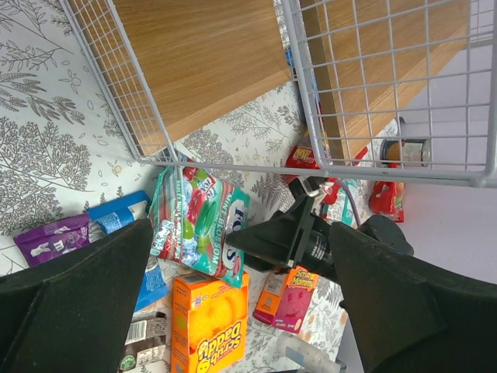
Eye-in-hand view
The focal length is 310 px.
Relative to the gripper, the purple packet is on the left.
